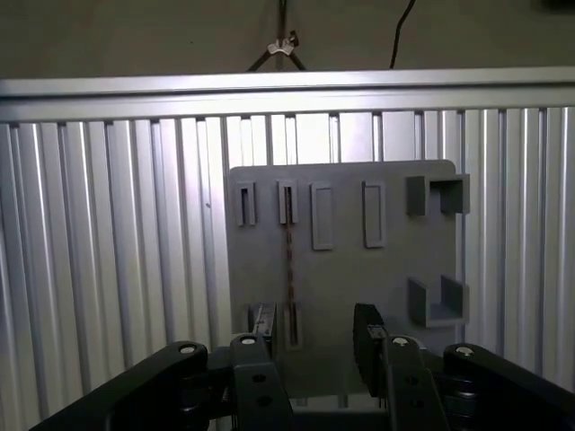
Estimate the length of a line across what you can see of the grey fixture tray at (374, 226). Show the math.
Physical span ≈ 21.3 cm
Opposite edges: (346, 163), (354, 390)
Apparent span = √((354 − 346)² + (390 − 163)²) = 227 px
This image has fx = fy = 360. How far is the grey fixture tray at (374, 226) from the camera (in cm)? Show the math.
Distance = focal length × physical span ÷ apparent span = 360 × 21.3 ÷ 227 = 33.8 cm
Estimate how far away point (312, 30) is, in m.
1.043
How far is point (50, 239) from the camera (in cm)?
31.1
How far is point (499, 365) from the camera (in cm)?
9.8
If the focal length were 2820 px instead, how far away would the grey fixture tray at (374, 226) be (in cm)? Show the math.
Distance = focal length × physical span ÷ apparent span = 2820 × 21.3 ÷ 227 = 264.6 cm
